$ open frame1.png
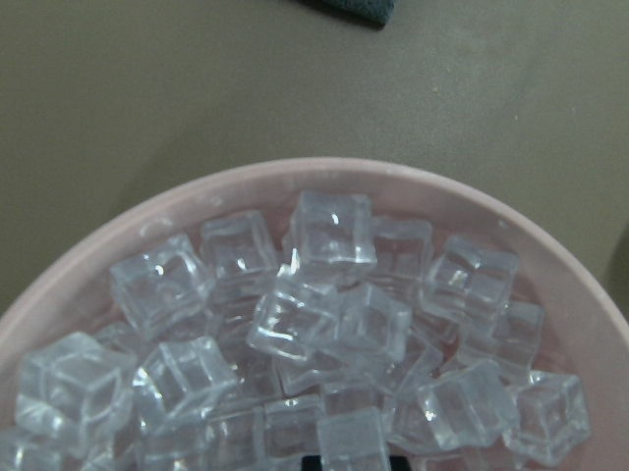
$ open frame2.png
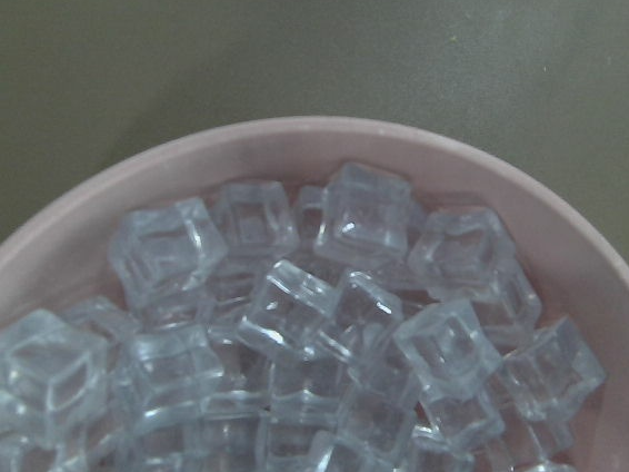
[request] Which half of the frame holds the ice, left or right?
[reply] Left
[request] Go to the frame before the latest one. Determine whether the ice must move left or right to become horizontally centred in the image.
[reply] Right
